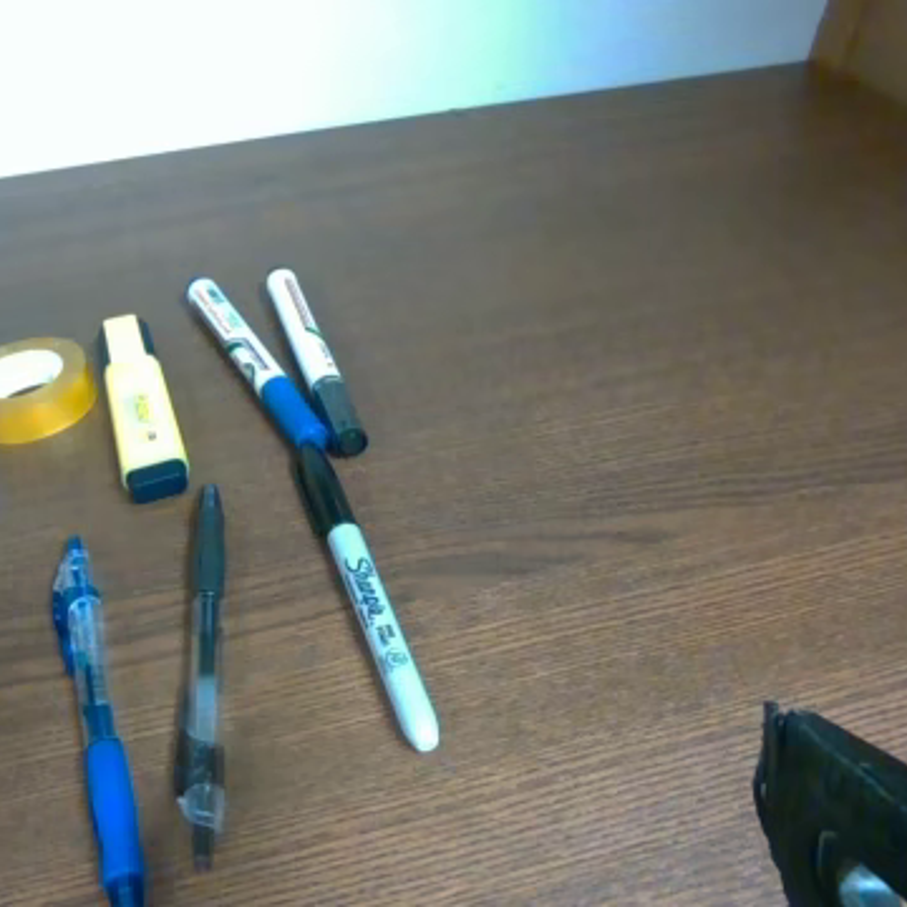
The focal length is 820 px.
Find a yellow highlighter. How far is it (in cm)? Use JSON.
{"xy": [154, 464], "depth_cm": 31.9}
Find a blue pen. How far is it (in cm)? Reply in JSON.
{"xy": [76, 600], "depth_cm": 27.8}
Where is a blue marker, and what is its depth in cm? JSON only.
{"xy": [283, 401], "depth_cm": 34.4}
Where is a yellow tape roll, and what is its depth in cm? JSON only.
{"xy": [26, 389], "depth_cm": 36.3}
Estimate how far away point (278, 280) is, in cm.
41.0
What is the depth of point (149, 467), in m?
0.318
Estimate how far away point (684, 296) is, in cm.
41.6
